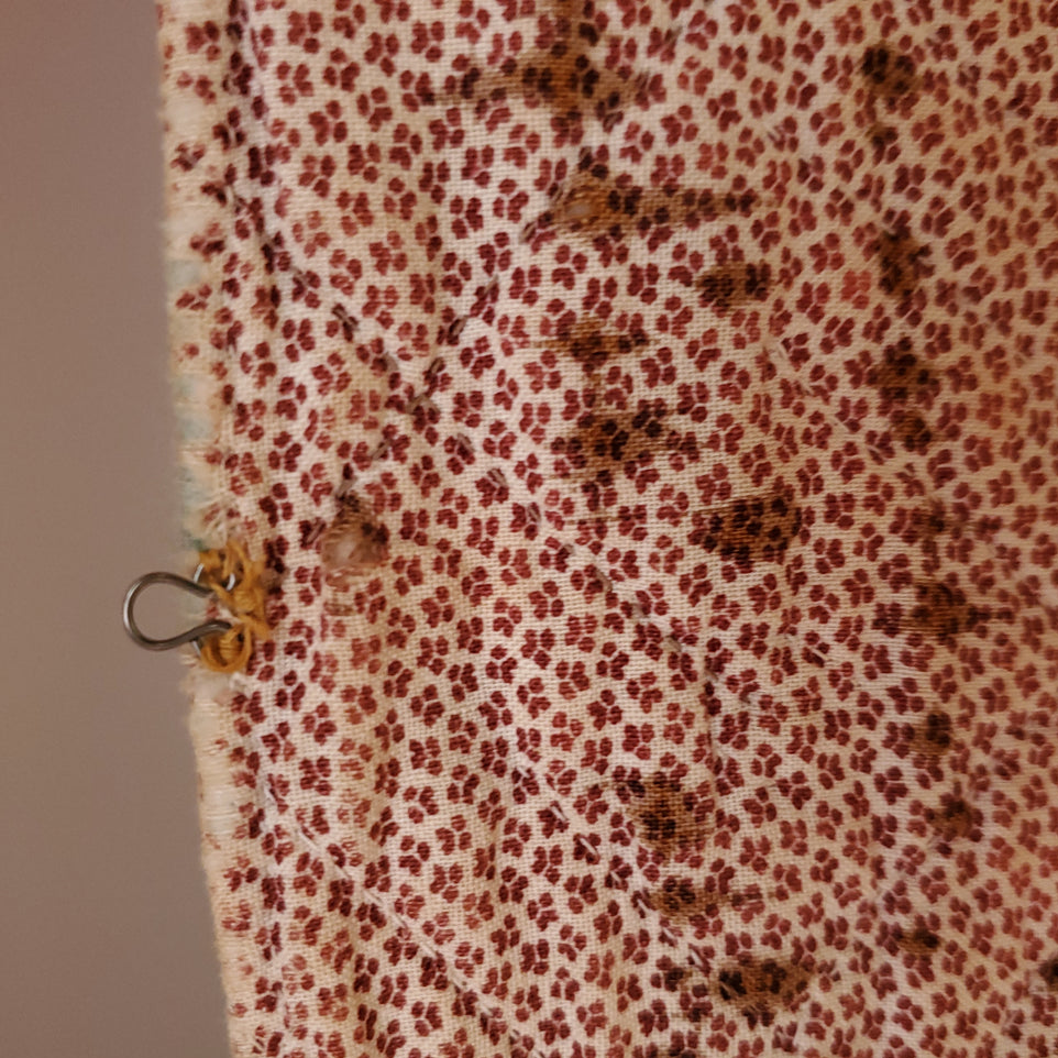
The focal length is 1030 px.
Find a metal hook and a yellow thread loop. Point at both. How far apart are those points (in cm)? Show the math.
Metal hook: at (180, 636), depth ≈ 9.6 cm
Yellow thread loop: at (235, 604), depth ≈ 9.7 cm
Difference in the image plane ≈ 0.6 cm
Depth difference = 9.7 - 9.6 = 0.1 cm
Total distance = √(difference in the image plane² + depth difference²) = √(0.6² + 0.1²) = 0.6 cm
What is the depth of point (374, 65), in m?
0.095
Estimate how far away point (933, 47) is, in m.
0.105
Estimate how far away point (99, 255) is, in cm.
13.3
